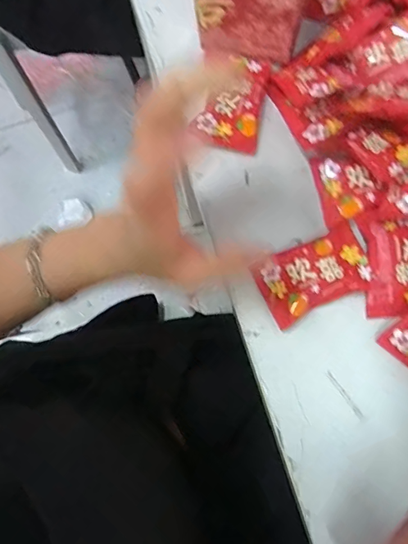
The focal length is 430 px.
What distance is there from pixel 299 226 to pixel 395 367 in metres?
0.13

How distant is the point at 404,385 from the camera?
30.1 centimetres

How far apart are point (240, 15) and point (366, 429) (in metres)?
0.31

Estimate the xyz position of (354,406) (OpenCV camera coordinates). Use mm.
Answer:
(105, 93, 299)

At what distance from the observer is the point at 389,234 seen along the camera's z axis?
30.9cm

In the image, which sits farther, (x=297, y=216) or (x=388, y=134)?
(x=297, y=216)

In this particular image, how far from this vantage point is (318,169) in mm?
323

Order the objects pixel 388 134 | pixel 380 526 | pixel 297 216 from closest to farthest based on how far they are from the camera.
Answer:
pixel 380 526, pixel 388 134, pixel 297 216

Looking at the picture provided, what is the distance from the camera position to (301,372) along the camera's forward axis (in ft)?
1.01

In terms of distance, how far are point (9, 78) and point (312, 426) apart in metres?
1.19

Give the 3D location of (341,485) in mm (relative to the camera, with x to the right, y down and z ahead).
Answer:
(93, 143, 288)

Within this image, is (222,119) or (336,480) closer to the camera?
(336,480)

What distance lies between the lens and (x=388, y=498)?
0.929ft

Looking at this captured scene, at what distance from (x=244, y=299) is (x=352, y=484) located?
143 millimetres

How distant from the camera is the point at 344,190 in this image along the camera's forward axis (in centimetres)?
31.7

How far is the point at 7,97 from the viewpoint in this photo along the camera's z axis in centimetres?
115.4

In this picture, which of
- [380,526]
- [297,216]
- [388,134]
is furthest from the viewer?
[297,216]

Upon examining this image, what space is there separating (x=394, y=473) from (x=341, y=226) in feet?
0.57

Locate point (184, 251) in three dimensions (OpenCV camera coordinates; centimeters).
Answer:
(-1.2, -1.2, 24.7)

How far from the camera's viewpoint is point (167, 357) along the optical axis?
439 mm

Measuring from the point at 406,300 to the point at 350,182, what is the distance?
0.09 metres

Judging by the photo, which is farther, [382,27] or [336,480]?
[382,27]

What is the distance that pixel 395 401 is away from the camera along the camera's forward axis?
0.982 feet
